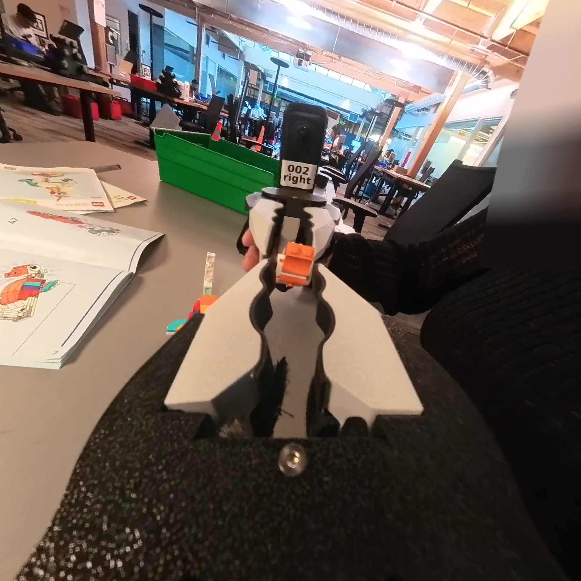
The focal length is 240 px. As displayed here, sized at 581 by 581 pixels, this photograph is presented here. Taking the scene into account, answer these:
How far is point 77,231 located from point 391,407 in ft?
1.184

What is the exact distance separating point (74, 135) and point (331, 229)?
4.753 m

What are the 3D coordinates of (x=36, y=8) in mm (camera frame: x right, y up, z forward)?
(-4269, 4752, 4101)

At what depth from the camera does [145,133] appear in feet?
14.754

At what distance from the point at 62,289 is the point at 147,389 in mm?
230

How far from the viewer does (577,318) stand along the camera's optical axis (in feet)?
0.562

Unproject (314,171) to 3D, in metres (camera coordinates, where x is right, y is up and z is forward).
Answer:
(0.027, 0.134, 0.275)

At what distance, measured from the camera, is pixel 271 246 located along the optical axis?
167 millimetres

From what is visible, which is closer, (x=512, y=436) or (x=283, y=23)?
(x=512, y=436)

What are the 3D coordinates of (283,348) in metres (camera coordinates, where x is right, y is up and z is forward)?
(-0.007, -0.061, 0.254)

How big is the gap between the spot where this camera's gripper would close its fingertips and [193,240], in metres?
0.282

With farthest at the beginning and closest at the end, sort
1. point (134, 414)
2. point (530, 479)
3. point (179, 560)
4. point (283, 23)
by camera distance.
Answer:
point (283, 23), point (530, 479), point (134, 414), point (179, 560)

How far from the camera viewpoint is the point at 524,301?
0.686 feet

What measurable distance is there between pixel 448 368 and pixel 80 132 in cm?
503.9

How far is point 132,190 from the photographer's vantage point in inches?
18.62

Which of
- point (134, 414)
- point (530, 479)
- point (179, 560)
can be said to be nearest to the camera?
point (179, 560)

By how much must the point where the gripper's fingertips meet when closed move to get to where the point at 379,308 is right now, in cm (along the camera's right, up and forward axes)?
(13.7, -4.3, 22.5)

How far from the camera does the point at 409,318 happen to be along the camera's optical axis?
404mm

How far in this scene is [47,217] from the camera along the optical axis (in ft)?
0.932

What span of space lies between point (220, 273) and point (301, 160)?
173 mm

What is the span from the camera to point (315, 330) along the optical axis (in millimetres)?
293

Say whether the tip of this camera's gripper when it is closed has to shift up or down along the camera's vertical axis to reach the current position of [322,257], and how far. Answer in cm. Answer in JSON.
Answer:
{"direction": "up", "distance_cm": 3.3}

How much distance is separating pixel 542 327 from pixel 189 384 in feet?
0.810

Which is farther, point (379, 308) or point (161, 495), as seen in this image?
point (379, 308)

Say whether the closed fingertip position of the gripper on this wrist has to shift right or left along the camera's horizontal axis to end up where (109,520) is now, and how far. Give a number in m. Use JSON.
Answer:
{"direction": "left", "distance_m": 0.031}

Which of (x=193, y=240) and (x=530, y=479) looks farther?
(x=193, y=240)

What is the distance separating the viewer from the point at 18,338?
18.2cm
